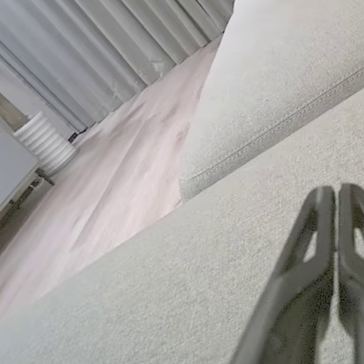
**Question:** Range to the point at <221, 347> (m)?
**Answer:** Close to 0.253 metres.

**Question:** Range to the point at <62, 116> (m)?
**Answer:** Close to 4.240 metres.

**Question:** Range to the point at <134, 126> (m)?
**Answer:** Close to 3.030 metres.

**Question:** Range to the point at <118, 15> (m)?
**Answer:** Close to 3.737 metres.

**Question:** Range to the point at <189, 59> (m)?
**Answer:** Close to 3.717 metres.

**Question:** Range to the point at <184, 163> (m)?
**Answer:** Close to 0.695 metres.

